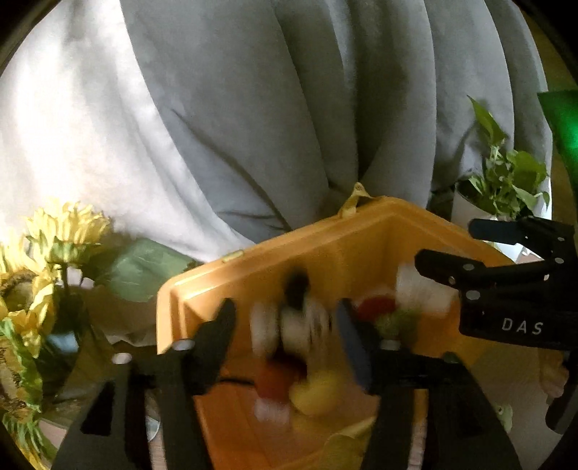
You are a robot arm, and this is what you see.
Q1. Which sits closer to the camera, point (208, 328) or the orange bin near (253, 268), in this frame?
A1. point (208, 328)

